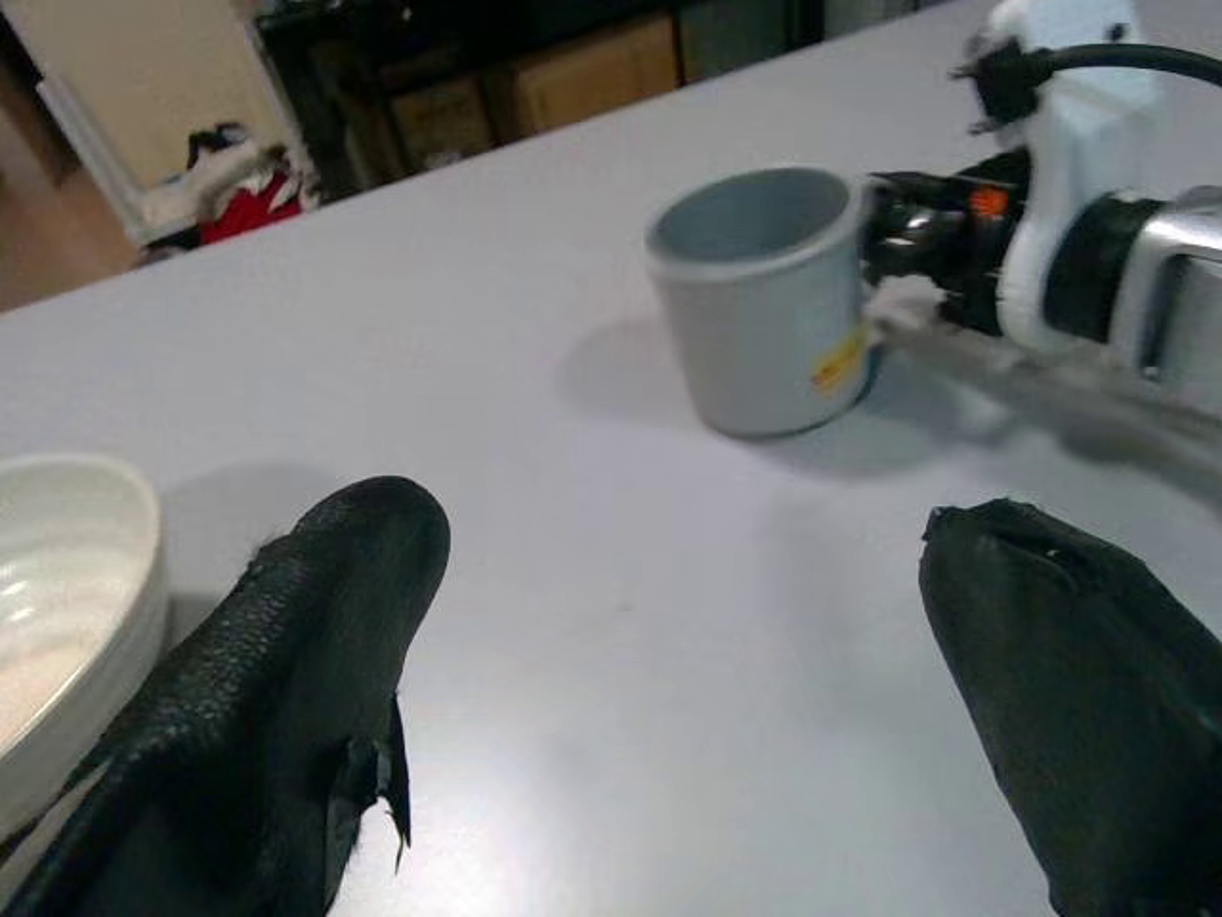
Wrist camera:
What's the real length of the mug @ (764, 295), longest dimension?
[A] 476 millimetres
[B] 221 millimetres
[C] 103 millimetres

[C] 103 millimetres

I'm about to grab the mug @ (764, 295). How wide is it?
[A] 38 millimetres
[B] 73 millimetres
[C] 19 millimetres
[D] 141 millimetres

[B] 73 millimetres

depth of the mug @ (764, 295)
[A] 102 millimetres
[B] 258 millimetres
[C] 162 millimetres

[B] 258 millimetres

